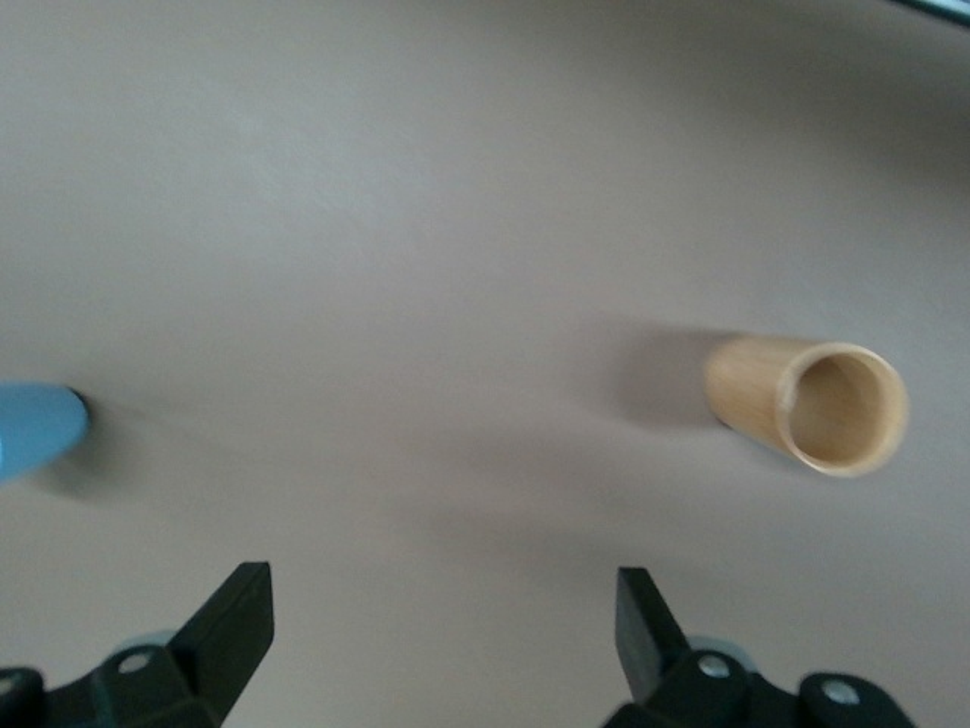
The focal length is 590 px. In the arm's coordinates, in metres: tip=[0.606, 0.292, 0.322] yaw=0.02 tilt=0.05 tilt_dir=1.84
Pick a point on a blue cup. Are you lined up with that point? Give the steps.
Blue cup: pixel (41, 416)
Spot straight below the gripper: (477, 411)
Gap right in the image ≈ -0.326 m
Gap up in the image ≈ 0.008 m
Image right, in the arm's axes = (cos(yaw), sin(yaw)) = (cos(0.02), sin(0.02)) = (1.000, 0.020)
Image up, in the arm's axes = (-sin(yaw), cos(yaw)) = (-0.020, 1.000)
Move = gap right × image right + gap up × image up = -0.326 × (1.000, 0.020) + 0.008 × (-0.020, 1.000) = (-0.326, 0.001) m
Goal = tip + move = (0.606, 0.292) + (-0.326, 0.001) = (0.280, 0.293) m
Distance to move = √((-0.326)² + 0.001²) = 0.326 m
Lined up (within 0.02 m)? 0.326 ≥ 0.02, so no
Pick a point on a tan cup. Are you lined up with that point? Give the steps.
Tan cup: pixel (826, 402)
Spot straight below the gripper: (477, 411)
Gap right in the image ≈ 0.259 m
Gap up in the image ≈ 0.012 m
Image right, in the arm's axes = (cos(yaw), sin(yaw)) = (cos(0.02), sin(0.02)) = (1.000, 0.020)
Image up, in the arm's axes = (-sin(yaw), cos(yaw)) = (-0.020, 1.000)
Move = gap right × image right + gap up × image up = 0.259 × (1.000, 0.020) + 0.012 × (-0.020, 1.000) = (0.259, 0.017) m
Goal = tip + move = (0.606, 0.292) + (0.259, 0.017) = (0.865, 0.309) m
Distance to move = √(0.259² + 0.017²) = 0.260 m
Lined up (within 0.02 m)? 0.260 ≥ 0.02, so no
